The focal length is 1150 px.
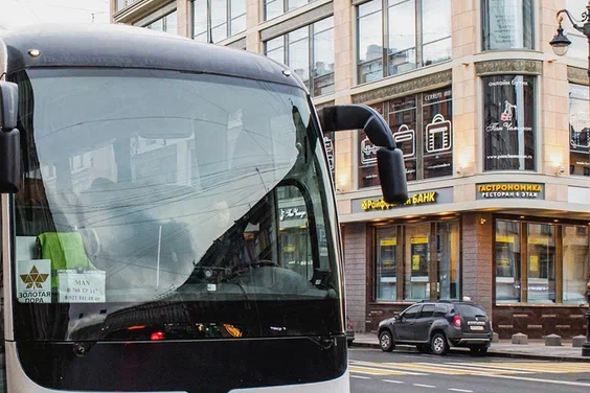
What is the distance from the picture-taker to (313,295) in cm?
779

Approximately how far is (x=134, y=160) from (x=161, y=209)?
374mm

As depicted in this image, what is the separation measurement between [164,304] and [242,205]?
876 millimetres

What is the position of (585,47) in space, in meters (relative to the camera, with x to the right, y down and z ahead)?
(10.04, -5.21, 41.32)

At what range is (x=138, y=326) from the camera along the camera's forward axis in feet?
23.3

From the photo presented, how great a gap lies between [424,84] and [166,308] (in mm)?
34750

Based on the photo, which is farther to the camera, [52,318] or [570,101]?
[570,101]

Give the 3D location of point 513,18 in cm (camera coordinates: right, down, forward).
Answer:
(720, -595, 3915)

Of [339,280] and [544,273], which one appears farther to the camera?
[544,273]

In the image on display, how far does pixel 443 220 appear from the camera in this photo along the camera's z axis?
41.6 m

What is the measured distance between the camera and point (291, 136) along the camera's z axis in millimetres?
8091

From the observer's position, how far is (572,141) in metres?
40.2

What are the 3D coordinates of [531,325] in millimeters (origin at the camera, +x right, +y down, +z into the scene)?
(7955, 4369, 40096)

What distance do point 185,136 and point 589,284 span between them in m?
26.2

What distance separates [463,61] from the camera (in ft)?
129

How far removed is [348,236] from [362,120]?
1478 inches

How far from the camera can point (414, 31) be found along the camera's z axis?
41800 millimetres

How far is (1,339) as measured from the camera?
7.11 m

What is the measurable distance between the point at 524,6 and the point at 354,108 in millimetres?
32187

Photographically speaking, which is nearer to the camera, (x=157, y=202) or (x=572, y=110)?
(x=157, y=202)

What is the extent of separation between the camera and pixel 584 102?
4083 cm
